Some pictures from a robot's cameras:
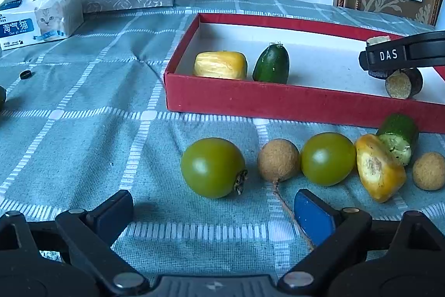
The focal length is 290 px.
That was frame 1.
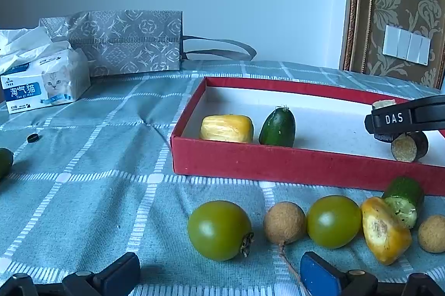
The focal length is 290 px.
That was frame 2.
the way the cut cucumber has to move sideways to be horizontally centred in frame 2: left.
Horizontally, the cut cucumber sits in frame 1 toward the right.
